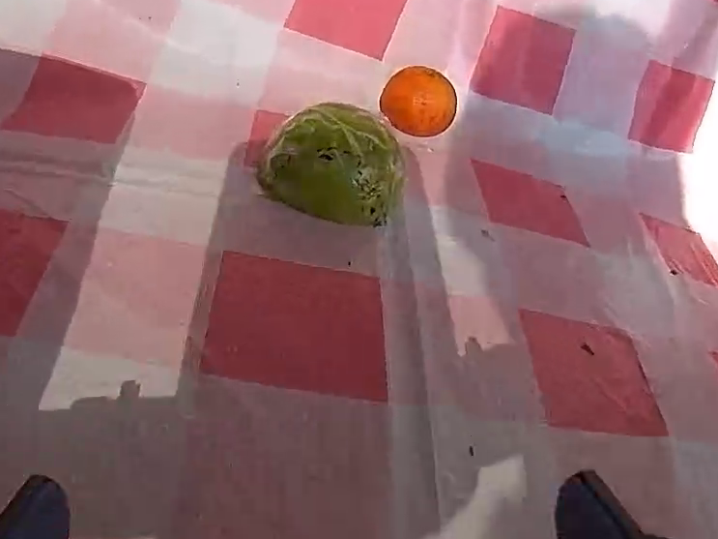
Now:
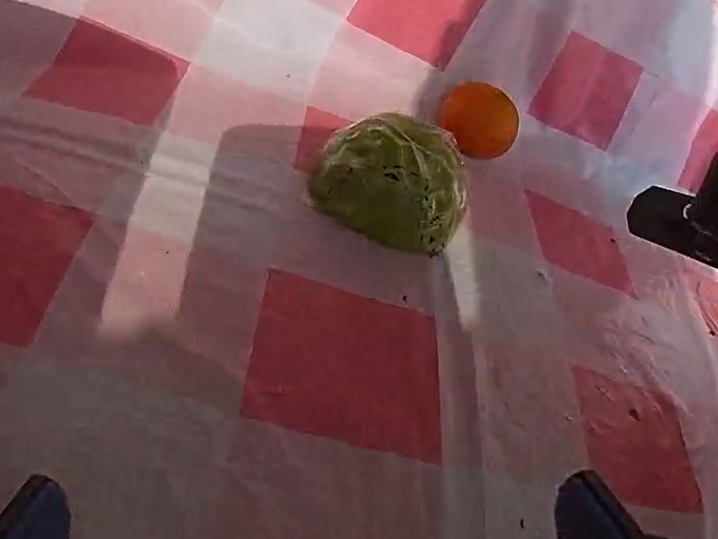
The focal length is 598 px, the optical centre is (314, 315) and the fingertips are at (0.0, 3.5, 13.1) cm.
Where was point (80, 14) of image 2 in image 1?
[42, 52]
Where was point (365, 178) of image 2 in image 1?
[304, 162]
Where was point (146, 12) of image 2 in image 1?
[101, 42]
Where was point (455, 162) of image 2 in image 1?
[389, 139]
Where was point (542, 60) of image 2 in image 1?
[475, 37]
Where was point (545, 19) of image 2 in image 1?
[472, 0]
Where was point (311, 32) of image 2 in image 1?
[254, 41]
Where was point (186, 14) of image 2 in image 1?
[137, 40]
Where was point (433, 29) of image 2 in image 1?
[366, 23]
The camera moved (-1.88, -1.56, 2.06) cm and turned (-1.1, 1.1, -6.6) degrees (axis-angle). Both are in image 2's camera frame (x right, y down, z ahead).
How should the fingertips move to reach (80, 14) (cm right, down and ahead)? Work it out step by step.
Match in image 1: (42, 52)
Lens distortion: too large to triangulate
Depth ≈ 22.8 cm
Right of the camera ≈ -10.4 cm
Down from the camera ≈ -13.4 cm
From the fingertips = (right, down, depth) - fingertips = (-10.4, -13.4, 22.8) - (0.0, 3.5, 13.1) = (-10.4, -16.9, 9.7) cm
If I closed now, would that point be between the fingertips? no
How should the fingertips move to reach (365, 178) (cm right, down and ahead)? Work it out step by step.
Match in image 1: (304, 162)
Lens distortion: small
Corrected for the turn = (304, 162) rotated by (1.1, -1.1, 6.6) degrees = (311, 149)
Disparity in x = 311 - 365 = -54 px
Pixels from centre = 311 - 314 = -3 px
Depth = (focal length × move right - pixels from centre × move ahead) / disparity = (598 × (-1.88) - (-3) × 2.06) / (-54) = (-1124.24 - (-6.18)) / (-54) = -1118.06 / (-54) = 20.7 cm
Right of the camera = (x - centre x) × depth / focal length = (365 - 314) × 20.7 / 598 = 1.8 cm
Down from the camera = (y - centre y) × depth / focal length = (178 - 315) × 20.7 / 598 = -4.7 cm
From the fingertips = (right, down, depth) - fingertips = (1.8, -4.7, 20.7) - (0.0, 3.5, 13.1) = (1.8, -8.2, 7.6) cm
If I closed now, would that point be between the fingertips? no
